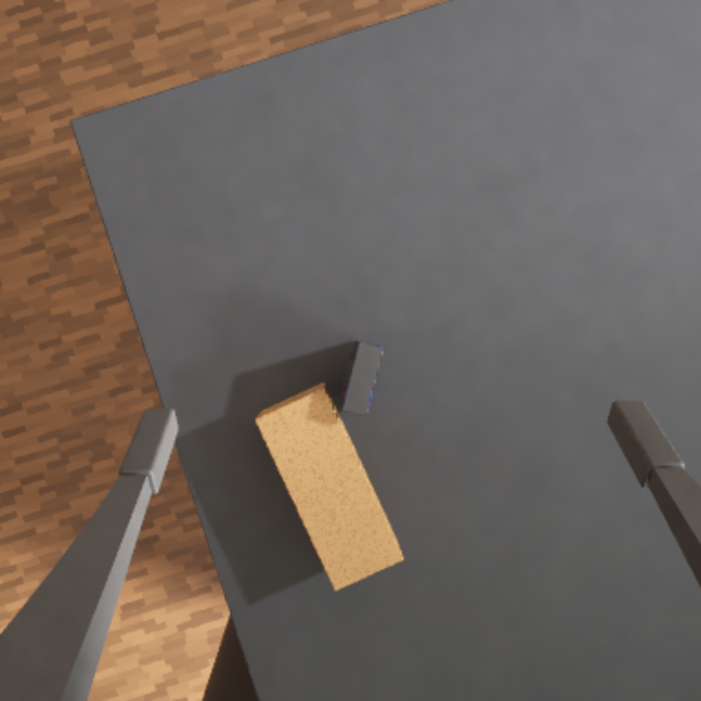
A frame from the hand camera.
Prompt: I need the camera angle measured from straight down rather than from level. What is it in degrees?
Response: roughly 3°

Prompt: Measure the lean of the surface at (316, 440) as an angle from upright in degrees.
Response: roughly 90°

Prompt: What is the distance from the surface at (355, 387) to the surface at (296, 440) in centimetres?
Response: roughly 6.8 cm

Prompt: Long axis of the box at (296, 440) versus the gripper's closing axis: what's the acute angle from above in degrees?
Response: roughly 66°

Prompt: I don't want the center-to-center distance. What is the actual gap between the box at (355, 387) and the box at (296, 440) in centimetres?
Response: roughly 0.6 cm

